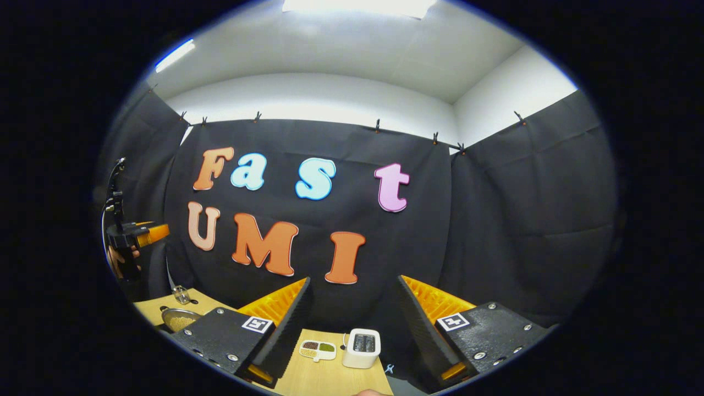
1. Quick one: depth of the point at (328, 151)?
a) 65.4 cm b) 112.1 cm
a) 65.4 cm
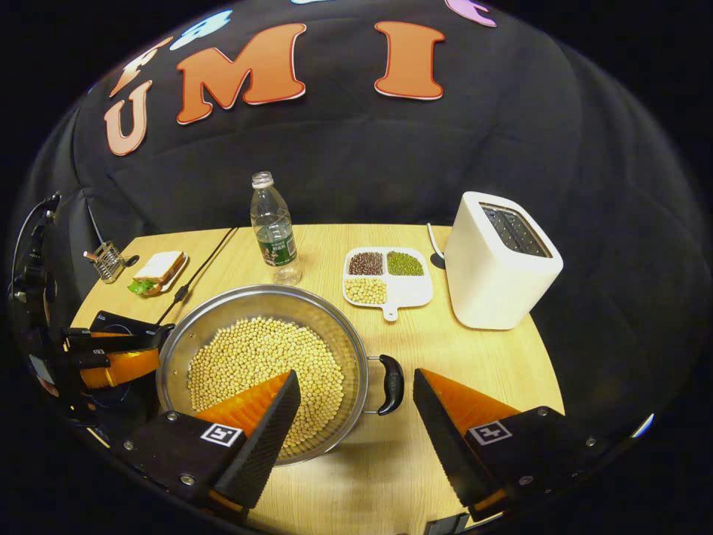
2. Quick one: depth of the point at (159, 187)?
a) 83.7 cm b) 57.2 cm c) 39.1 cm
b) 57.2 cm
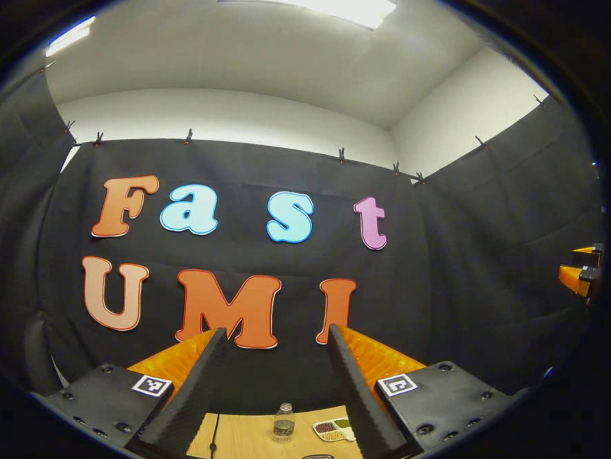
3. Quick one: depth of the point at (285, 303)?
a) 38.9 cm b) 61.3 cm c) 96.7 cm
b) 61.3 cm
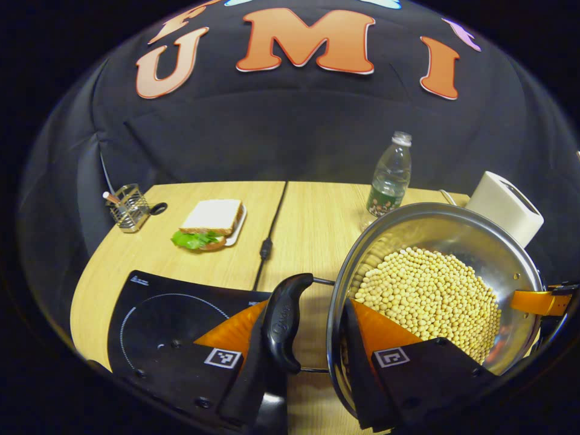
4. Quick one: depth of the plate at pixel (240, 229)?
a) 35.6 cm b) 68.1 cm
a) 35.6 cm
